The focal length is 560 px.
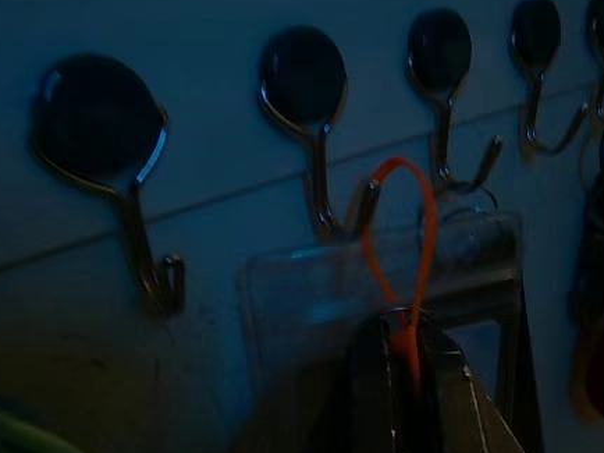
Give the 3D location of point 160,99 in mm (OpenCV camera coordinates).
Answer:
(-24, -22, 101)

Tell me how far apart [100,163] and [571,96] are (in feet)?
0.493

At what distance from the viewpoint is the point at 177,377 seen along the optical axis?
0.367 ft

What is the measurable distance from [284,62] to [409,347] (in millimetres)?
59

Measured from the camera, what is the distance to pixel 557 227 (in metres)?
0.188

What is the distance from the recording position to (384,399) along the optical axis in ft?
0.255

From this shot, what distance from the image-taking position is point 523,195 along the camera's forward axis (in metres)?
0.171

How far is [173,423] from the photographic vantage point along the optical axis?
0.370 feet

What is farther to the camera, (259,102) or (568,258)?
(568,258)

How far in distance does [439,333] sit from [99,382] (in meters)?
0.062

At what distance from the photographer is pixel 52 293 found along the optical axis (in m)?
0.096

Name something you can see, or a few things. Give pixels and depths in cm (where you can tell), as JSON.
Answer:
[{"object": "hook", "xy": [316, 142], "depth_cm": 11.9}, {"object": "clear badge sleeve", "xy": [387, 300]}]

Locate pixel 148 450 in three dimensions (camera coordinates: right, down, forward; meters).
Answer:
(-0.031, 0.045, 0.110)

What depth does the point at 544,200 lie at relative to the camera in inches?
7.08

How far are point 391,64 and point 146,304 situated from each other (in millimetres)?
76

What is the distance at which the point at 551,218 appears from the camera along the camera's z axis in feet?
0.608

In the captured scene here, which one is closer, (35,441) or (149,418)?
(35,441)

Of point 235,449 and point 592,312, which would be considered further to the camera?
point 592,312
